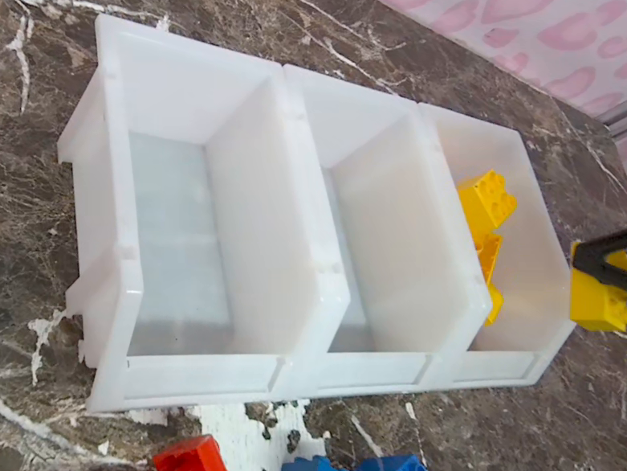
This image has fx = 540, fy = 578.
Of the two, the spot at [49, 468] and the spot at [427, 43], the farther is the spot at [427, 43].
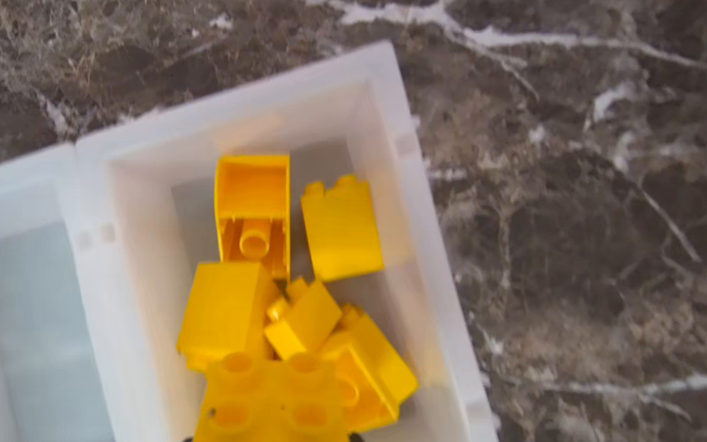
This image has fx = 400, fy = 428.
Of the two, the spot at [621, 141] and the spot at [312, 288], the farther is the spot at [621, 141].
